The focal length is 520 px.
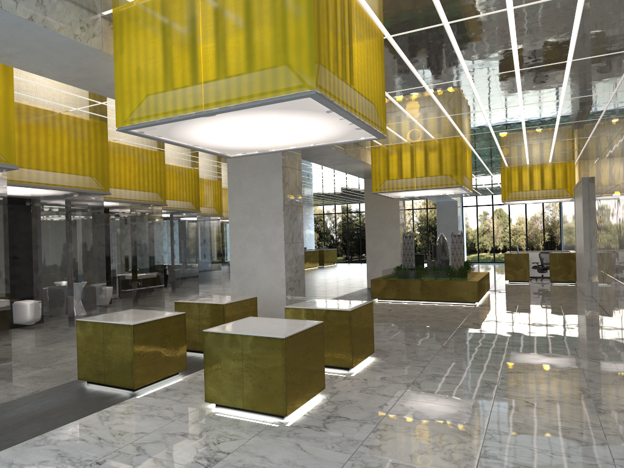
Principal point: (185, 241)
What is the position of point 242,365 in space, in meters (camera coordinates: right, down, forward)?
(0.79, 1.73, 7.26)

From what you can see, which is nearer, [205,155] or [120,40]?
[120,40]

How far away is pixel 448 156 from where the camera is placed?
18.3 meters

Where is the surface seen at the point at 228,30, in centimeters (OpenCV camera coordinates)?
(55, -270, 664)

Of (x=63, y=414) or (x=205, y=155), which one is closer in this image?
(x=63, y=414)

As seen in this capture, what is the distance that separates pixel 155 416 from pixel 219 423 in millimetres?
943

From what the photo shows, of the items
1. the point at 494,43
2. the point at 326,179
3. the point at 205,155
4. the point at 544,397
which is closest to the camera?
the point at 544,397

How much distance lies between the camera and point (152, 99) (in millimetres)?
7333

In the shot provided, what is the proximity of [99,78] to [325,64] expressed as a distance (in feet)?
14.3

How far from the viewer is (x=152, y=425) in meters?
6.99

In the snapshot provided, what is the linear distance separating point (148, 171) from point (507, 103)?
438 inches

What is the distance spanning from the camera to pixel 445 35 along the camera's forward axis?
29.3 ft

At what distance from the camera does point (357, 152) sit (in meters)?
19.1

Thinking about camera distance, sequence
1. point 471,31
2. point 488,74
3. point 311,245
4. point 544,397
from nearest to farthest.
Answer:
point 544,397 < point 471,31 < point 488,74 < point 311,245

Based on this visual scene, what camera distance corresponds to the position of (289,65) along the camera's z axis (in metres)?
6.18

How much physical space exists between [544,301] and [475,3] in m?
15.1

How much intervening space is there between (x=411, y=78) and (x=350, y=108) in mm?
5286

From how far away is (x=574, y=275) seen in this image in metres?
24.9

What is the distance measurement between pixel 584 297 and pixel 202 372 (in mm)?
17833

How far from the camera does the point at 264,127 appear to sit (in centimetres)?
781

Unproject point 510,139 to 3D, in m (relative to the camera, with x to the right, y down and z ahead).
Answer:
(11.79, -3.72, 18.86)

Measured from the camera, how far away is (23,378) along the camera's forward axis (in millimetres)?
9671
